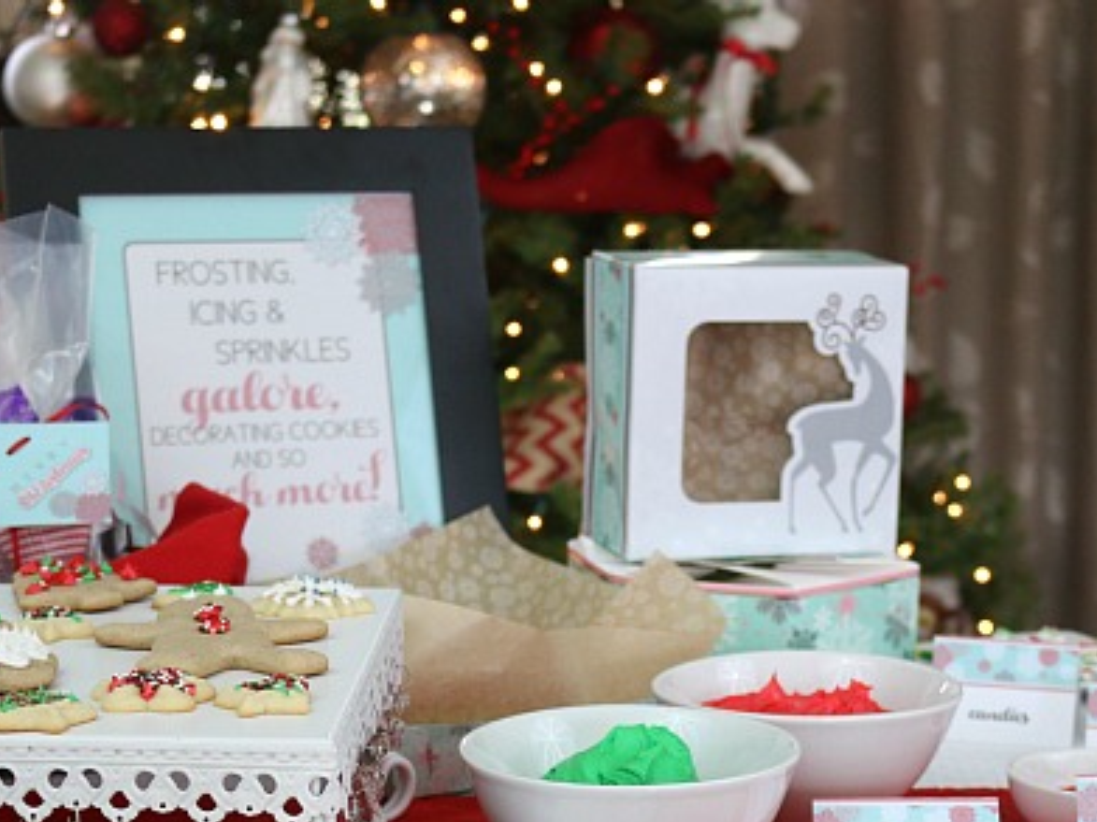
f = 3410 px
Can you estimate how wide the white gift box at x=744, y=402 actually is?
=> roughly 18 cm
In this image, which is closer: the white gift box at x=744, y=402 or the bowl of sprinkles at x=829, y=719?
=> the bowl of sprinkles
